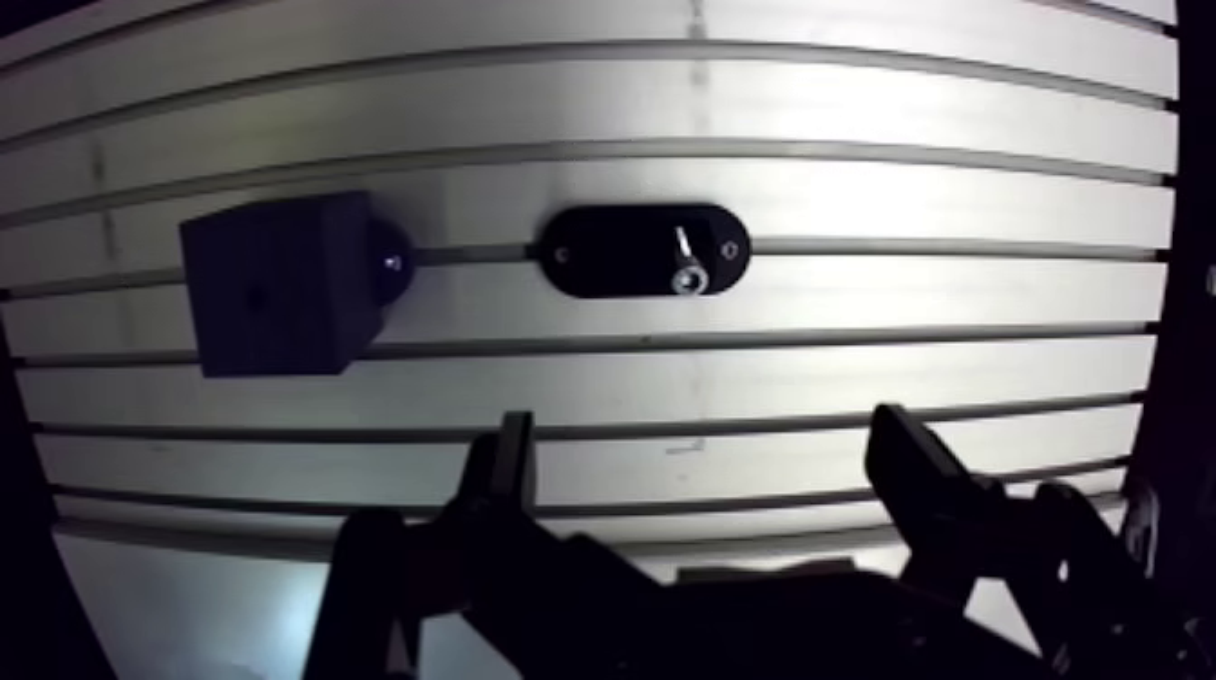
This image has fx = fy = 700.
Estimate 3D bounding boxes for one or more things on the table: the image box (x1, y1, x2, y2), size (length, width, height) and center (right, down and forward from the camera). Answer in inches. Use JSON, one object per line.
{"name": "dark blue box", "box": [181, 192, 384, 376], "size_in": [3.1, 3.0, 2.8], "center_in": [-6.0, -1.3, 12.2]}

